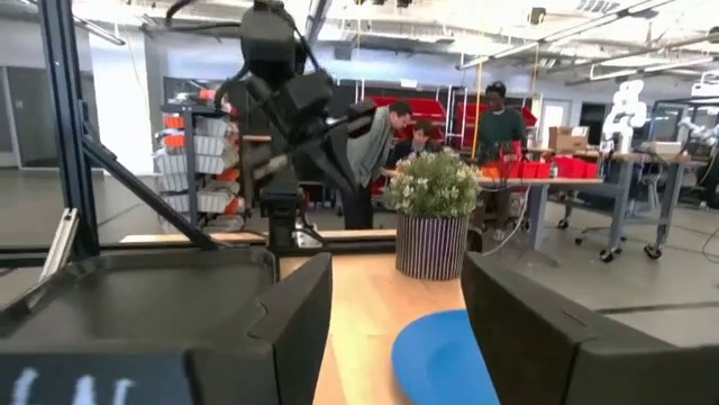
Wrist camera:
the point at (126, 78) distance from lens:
417 centimetres.
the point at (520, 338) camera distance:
7 centimetres.
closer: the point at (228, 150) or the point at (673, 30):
The point at (228, 150).
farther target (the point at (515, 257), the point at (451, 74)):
The point at (451, 74).
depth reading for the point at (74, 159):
62 centimetres.
